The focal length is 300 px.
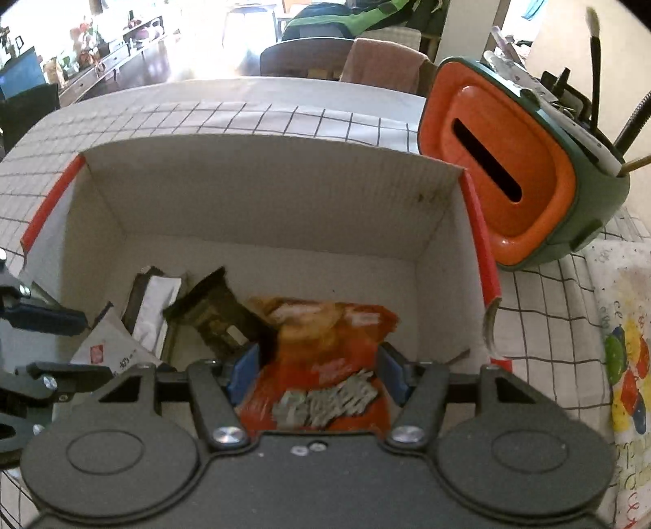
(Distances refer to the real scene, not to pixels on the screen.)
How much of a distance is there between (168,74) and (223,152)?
3078 mm

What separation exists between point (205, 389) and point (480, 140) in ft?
0.850

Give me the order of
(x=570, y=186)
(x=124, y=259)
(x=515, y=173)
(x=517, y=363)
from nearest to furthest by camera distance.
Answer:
(x=570, y=186) → (x=515, y=173) → (x=517, y=363) → (x=124, y=259)

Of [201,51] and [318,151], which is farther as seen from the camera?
[201,51]

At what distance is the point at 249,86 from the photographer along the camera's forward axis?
1.330 ft

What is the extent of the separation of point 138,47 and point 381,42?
3448 mm

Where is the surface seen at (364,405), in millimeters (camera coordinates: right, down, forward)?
(26, 75, 165)

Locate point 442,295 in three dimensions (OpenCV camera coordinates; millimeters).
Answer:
(74, 11, 174)

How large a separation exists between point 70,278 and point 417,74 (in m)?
0.635

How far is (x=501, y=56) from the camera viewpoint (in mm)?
202

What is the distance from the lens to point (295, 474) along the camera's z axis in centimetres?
4.6

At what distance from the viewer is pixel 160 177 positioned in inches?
7.48

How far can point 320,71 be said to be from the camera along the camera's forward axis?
0.553 metres

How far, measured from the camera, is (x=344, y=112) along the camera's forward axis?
36.8cm

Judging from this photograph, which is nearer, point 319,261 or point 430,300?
point 430,300

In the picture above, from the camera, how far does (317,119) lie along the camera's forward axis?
1.163 ft

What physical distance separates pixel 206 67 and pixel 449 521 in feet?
10.273

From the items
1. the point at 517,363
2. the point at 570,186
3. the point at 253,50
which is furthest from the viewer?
the point at 253,50

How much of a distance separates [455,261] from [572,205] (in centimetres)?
9.9

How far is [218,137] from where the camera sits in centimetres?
16.5

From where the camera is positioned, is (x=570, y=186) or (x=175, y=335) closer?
(x=570, y=186)

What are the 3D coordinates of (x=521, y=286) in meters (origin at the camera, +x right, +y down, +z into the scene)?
(0.195, 0.009, 0.247)

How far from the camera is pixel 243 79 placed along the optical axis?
1.375 ft
